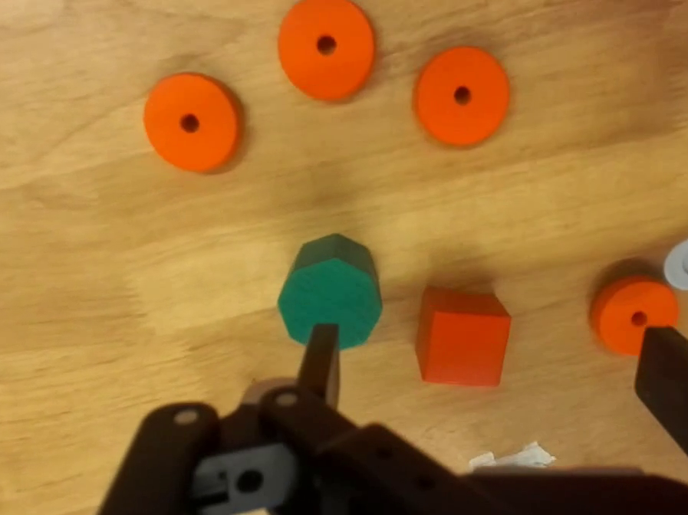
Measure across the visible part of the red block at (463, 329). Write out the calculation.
Physical span ~ 4.1 cm
Edge pixels: (458, 386), (467, 290)
Span in pixels = sqrt((467 - 458)**2 + (386 - 290)**2) = 96 px
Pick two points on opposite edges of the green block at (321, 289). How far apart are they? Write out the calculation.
Physical span ~ 3.7 cm
Edge pixels: (288, 275), (380, 314)
Span in pixels = sqrt((380 - 288)**2 + (314 - 275)**2) = 100 px
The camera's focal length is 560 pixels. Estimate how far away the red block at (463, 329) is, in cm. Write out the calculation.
Depth = focal length * physical span / span in pixels = 560 * 4.1 / 96 = 23.9 cm
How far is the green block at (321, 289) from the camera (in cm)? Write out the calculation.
Depth = focal length * physical span / span in pixels = 560 * 3.7 / 100 = 20.7 cm
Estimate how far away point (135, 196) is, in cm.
23.1
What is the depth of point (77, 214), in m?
0.23
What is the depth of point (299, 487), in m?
0.12
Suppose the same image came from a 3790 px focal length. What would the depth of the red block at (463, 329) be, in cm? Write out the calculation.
Depth = focal length * physical span / span in pixels = 3790 * 4.1 / 96 = 161.9 cm
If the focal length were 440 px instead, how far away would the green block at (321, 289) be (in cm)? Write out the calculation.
Depth = focal length * physical span / span in pixels = 440 * 3.7 / 100 = 16.3 cm
